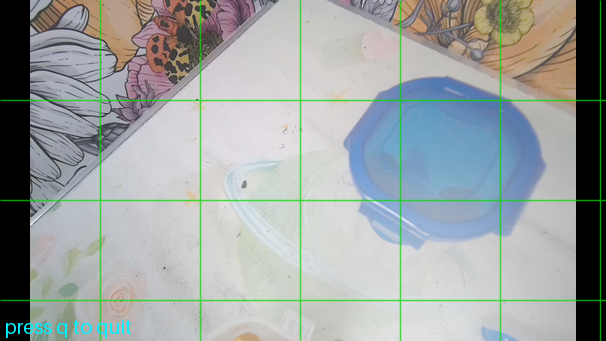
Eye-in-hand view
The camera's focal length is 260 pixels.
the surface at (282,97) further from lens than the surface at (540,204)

Yes.

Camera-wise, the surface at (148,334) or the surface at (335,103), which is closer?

The surface at (148,334).

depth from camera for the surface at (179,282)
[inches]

Approximately 10.4 inches.

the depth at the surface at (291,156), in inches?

Approximately 12.4 inches.

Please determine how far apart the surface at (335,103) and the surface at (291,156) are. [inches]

Approximately 3.4 inches.

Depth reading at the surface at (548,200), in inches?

Approximately 10.2 inches.

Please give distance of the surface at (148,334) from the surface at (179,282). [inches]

Approximately 2.2 inches.

